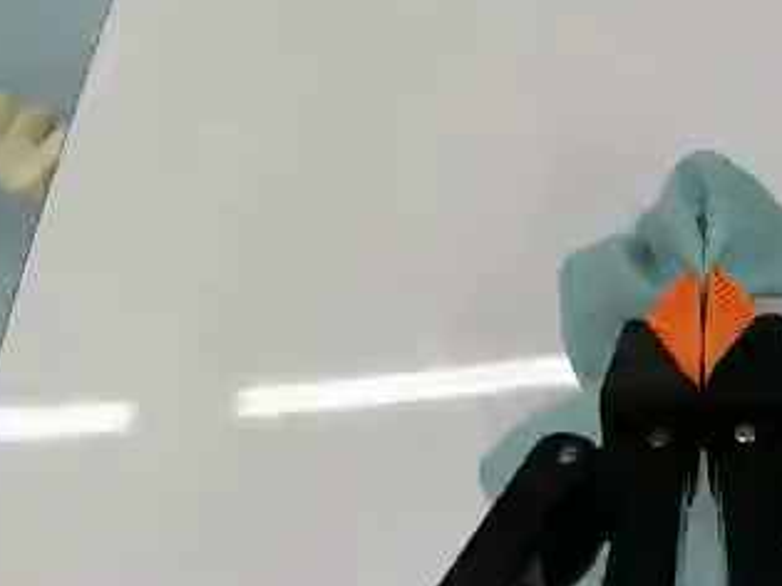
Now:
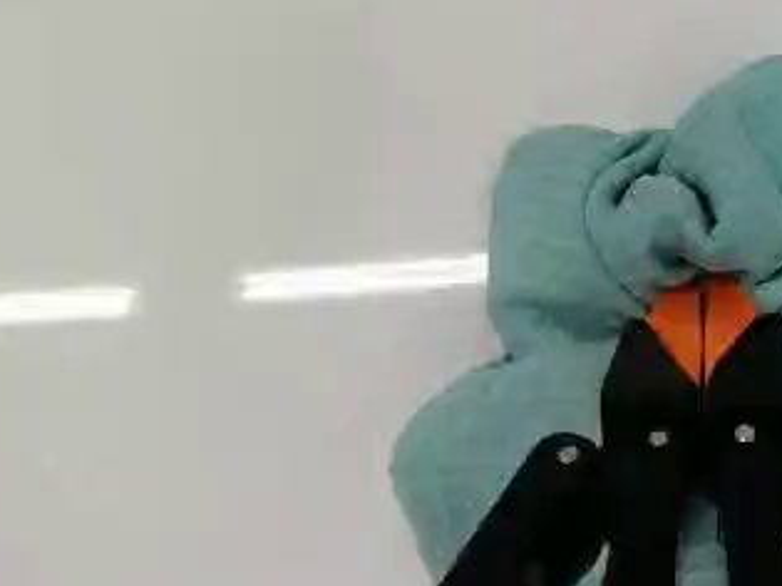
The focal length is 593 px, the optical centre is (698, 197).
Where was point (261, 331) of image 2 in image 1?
[403, 311]
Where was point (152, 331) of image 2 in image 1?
[332, 313]
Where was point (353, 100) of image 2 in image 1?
[463, 173]
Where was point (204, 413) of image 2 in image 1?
[365, 362]
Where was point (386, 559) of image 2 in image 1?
[479, 449]
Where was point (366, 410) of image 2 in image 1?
[468, 358]
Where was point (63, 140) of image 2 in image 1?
[275, 198]
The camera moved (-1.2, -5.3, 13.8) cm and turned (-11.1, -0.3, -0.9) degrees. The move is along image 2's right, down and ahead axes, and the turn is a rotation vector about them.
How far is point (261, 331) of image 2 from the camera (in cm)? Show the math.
Match in image 1: (403, 311)
Lens distortion: small
With the camera's turn undone = (403, 311) rotated by (11.1, 0.3, 0.9) degrees = (411, 190)
Shift in x = 411 − 261 = 150 px
Pixels from centre = 411 − 698 = -287 px
Depth = (focal length × move right − pixels from centre × move ahead) / shift = (593 × (-1.2) − (-287) × 13.8) / 150 = (-711.6 − (-3960.6)) / 150 = 3249 / 150 = 21.7 cm
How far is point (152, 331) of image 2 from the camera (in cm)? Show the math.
Match in image 1: (332, 313)
Lens distortion: too large to triangulate
Estimated depth ≈ 21.4 cm
